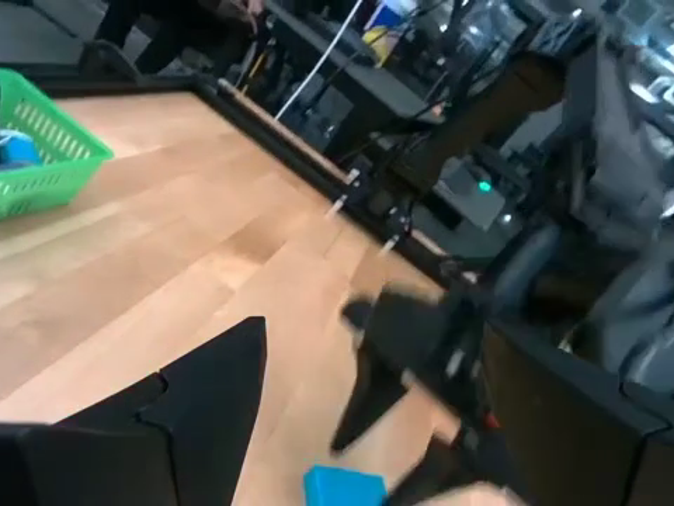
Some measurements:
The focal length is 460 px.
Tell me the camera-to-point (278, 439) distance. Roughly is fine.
33 centimeters
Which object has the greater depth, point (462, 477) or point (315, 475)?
point (315, 475)
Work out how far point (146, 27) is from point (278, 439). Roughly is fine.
293 centimeters
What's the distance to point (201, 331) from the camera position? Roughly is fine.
36 centimeters
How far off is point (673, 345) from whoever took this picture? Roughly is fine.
22 centimeters
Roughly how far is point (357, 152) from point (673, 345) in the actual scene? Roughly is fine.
96 centimeters
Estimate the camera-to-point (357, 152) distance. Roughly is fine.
112 centimeters
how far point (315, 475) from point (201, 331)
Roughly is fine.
14 centimeters
